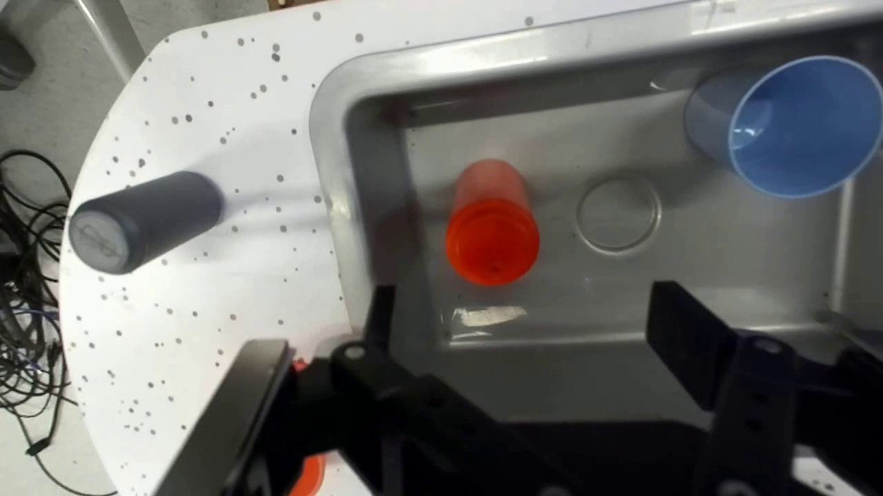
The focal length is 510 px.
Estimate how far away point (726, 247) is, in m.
0.254
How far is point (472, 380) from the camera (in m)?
0.264
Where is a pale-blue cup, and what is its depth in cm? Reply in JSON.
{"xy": [793, 127], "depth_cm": 19.5}
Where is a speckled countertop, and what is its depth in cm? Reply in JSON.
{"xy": [268, 297], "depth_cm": 23.3}
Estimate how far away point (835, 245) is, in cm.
24.5
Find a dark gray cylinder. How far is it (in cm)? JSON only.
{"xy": [148, 220], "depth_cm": 17.8}
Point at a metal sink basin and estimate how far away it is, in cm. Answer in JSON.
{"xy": [477, 65], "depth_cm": 18.0}
